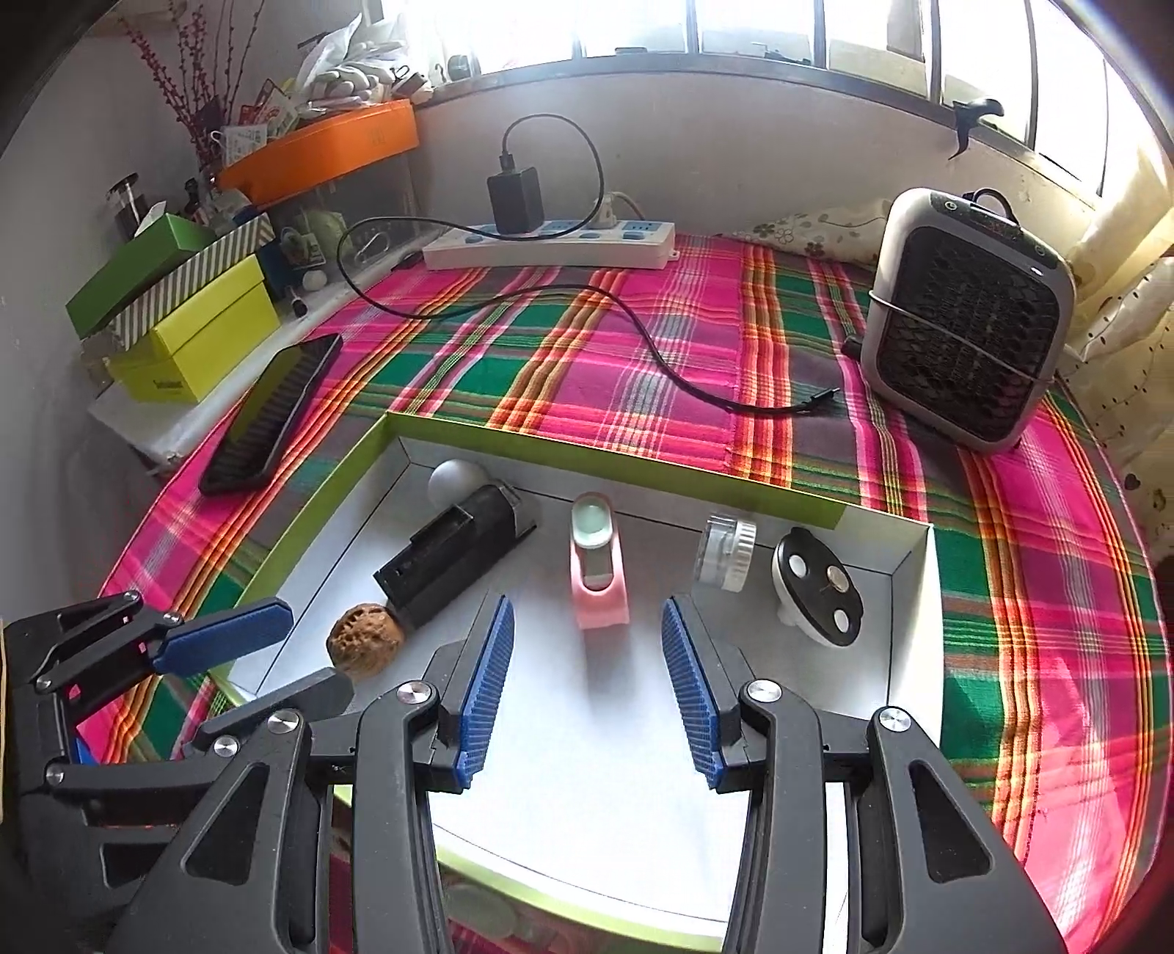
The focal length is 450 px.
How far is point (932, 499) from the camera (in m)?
0.18
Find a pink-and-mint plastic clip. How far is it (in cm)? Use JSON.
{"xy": [596, 564], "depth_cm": 15.2}
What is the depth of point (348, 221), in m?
0.43
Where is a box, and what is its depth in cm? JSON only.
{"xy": [218, 310], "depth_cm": 31.6}
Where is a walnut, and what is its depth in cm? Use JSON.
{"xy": [365, 641], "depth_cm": 13.5}
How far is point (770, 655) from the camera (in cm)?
14.2
